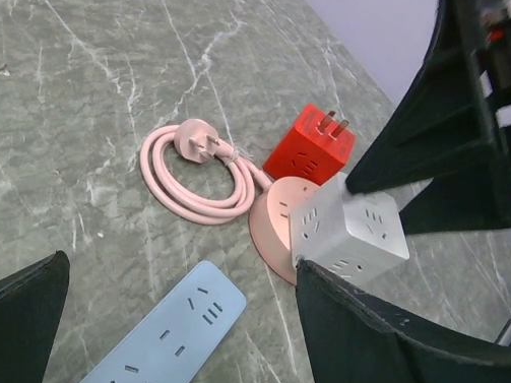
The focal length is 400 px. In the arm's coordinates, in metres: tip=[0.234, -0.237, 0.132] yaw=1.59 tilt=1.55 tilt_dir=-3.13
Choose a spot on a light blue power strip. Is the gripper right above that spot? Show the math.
Light blue power strip: at (145, 371)
Where the gripper would land: (94, 359)
Error right in the picture ~ 0.023 m
Error up in the picture ~ -0.010 m
Picture right, in the arm's axes = (cos(yaw), sin(yaw)) = (cos(1.59), sin(1.59)) = (-0.019, 1.000)
Picture up, in the arm's axes = (-sin(yaw), cos(yaw)) = (-1.000, -0.019)
Move = error right * picture right + error up * picture up = 0.023 * (-0.019, 1.000) + (-0.010) * (-1.000, -0.019) = (0.010, 0.023) m
Goal = tip + move = (0.234, -0.237) + (0.010, 0.023) = (0.244, -0.214) m
Distance to move = sqrt(0.010**2 + 0.023**2) = 0.025 m
Lined up (within 0.02 m)? 0.025 >= 0.02, so no
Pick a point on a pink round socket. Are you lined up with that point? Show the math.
Pink round socket: at (274, 220)
Where the gripper would land: (94, 359)
Error right in the picture ~ 0.117 m
Error up in the picture ~ 0.121 m
Picture right, in the arm's axes = (cos(yaw), sin(yaw)) = (cos(1.59), sin(1.59)) = (-0.019, 1.000)
Picture up, in the arm's axes = (-sin(yaw), cos(yaw)) = (-1.000, -0.019)
Move = error right * picture right + error up * picture up = 0.117 * (-0.019, 1.000) + 0.121 * (-1.000, -0.019) = (-0.123, 0.115) m
Goal = tip + move = (0.234, -0.237) + (-0.123, 0.115) = (0.111, -0.122) m
Distance to move = sqrt((-0.123)**2 + 0.115**2) = 0.168 m
Lined up (within 0.02 m)? 0.168 >= 0.02, so no
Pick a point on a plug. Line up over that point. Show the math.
Plug: at (308, 146)
Where the gripper would land: (94, 359)
Error right in the picture ~ 0.146 m
Error up in the picture ~ 0.198 m
Picture right, in the arm's axes = (cos(yaw), sin(yaw)) = (cos(1.59), sin(1.59)) = (-0.019, 1.000)
Picture up, in the arm's axes = (-sin(yaw), cos(yaw)) = (-1.000, -0.019)
Move = error right * picture right + error up * picture up = 0.146 * (-0.019, 1.000) + 0.198 * (-1.000, -0.019) = (-0.201, 0.142) m
Goal = tip + move = (0.234, -0.237) + (-0.201, 0.142) = (0.033, -0.095) m
Distance to move = sqrt((-0.201)**2 + 0.142**2) = 0.246 m
Lined up before the move (within 0.02 m)? 0.246 >= 0.02, so no
